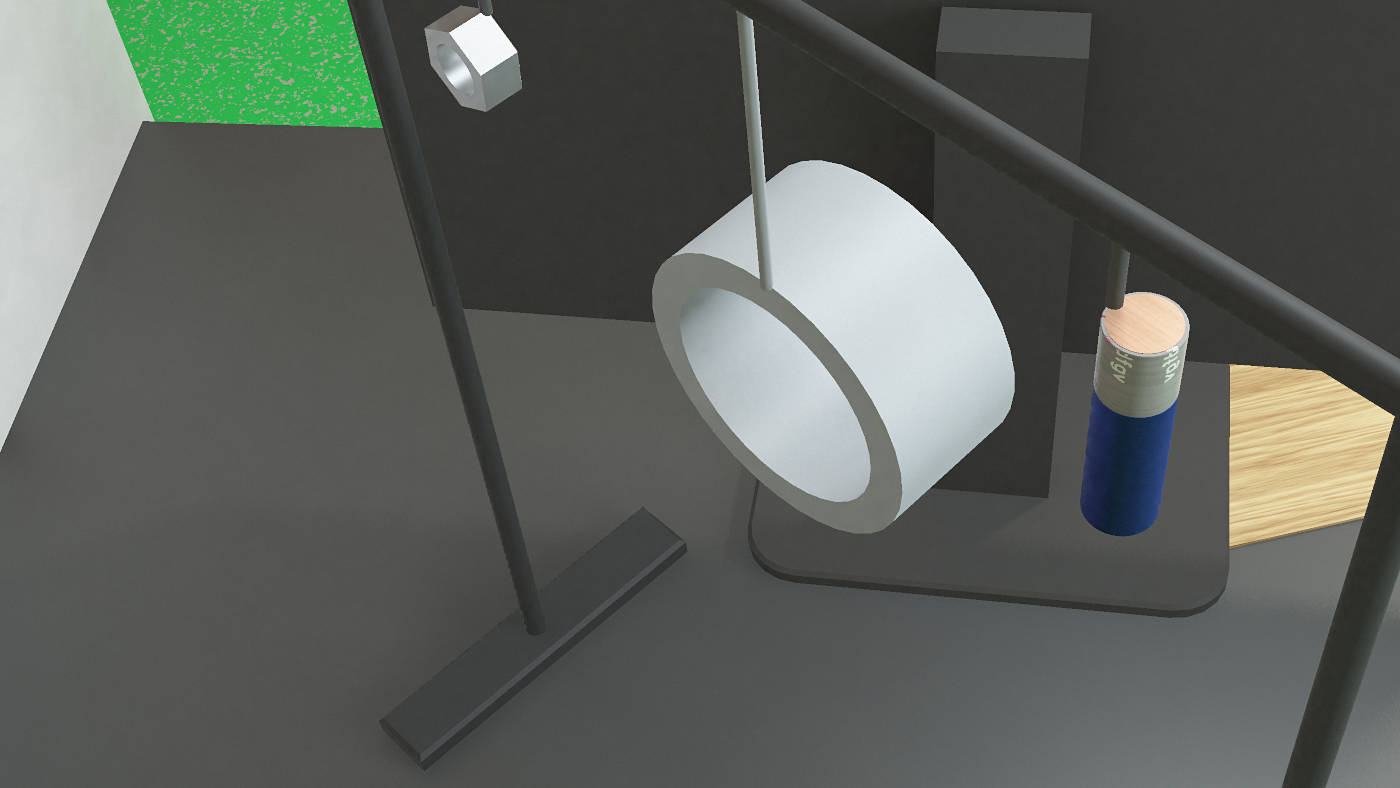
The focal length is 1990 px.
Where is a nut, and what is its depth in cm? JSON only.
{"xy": [473, 58], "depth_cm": 55.7}
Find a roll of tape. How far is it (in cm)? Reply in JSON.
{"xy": [859, 324], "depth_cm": 53.1}
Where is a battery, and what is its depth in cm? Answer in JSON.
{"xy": [1132, 412], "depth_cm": 42.4}
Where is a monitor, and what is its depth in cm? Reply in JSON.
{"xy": [1084, 80], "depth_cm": 72.5}
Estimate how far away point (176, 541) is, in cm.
96.7
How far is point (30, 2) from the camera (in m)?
1.021
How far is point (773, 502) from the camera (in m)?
0.937
